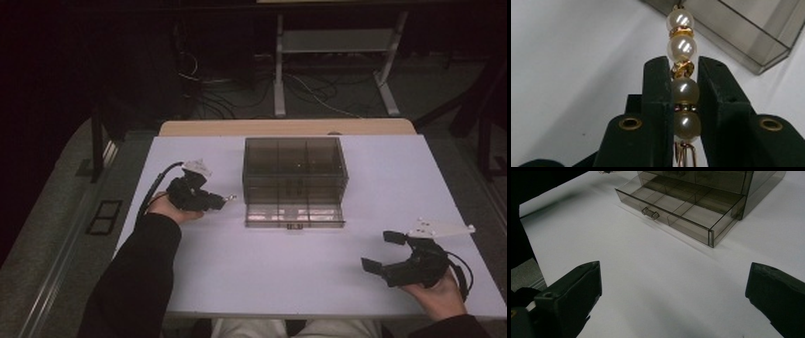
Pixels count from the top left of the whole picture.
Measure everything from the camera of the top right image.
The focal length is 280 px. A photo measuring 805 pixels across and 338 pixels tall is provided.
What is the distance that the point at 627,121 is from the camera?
0.236ft

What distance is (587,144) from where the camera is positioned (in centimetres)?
14.6

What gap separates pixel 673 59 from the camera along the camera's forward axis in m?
0.096

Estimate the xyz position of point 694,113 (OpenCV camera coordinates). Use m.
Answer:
(0.012, 0.010, 0.091)

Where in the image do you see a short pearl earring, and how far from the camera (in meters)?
(682, 88), 0.092 meters

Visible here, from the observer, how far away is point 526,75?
0.500 ft

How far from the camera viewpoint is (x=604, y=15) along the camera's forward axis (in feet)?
0.552

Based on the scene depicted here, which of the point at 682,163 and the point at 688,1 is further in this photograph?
the point at 688,1

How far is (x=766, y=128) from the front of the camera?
0.070 m

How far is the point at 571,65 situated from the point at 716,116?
0.106 m

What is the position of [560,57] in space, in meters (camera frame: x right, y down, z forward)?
(-0.056, -0.015, 0.157)

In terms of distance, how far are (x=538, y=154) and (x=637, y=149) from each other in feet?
0.327

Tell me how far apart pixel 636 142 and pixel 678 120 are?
1.05 inches

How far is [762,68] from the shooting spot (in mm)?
163

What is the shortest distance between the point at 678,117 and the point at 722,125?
0.018 metres

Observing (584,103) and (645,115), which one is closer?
(645,115)

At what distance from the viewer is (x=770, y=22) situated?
182 millimetres

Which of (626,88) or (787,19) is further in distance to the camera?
(787,19)
